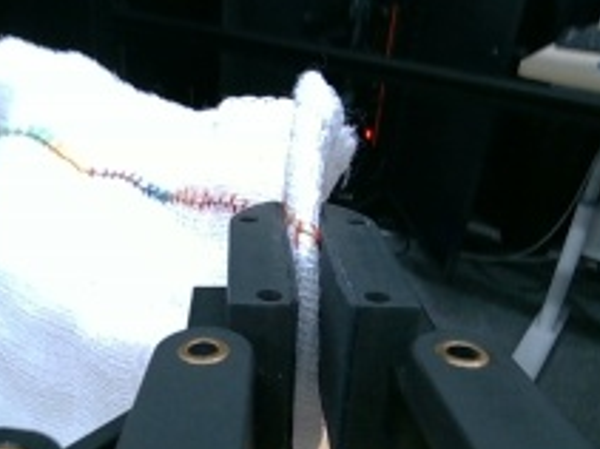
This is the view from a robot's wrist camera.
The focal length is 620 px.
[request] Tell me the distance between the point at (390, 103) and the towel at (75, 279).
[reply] Somewhere around 192.5 cm.
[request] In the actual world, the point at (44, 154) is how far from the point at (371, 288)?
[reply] roughly 10.6 cm
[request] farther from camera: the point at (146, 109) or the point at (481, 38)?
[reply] The point at (481, 38) is the more distant one.
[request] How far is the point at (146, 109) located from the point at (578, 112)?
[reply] They're about 83.6 cm apart.
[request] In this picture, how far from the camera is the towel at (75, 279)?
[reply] 13.9 cm from the camera.
